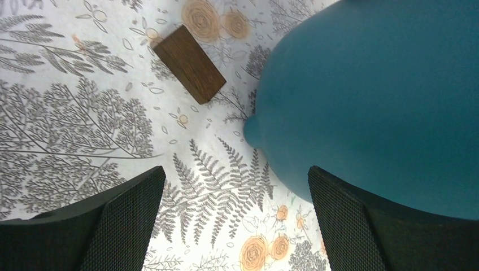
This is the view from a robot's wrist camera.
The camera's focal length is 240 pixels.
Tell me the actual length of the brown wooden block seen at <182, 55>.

5.7 cm.

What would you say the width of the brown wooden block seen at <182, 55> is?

3.2 cm.

